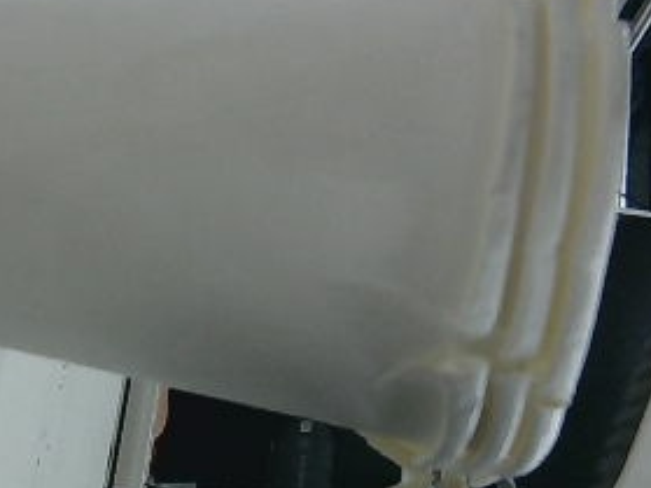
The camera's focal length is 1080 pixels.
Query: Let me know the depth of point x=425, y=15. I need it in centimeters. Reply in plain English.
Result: Roughly 13.9 cm from the viewpoint.
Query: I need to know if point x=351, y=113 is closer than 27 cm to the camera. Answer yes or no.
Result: Yes
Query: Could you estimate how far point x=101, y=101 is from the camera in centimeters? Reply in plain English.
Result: That's 14.2 cm.
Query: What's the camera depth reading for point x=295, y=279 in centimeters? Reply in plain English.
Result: 14.2 cm from the camera.
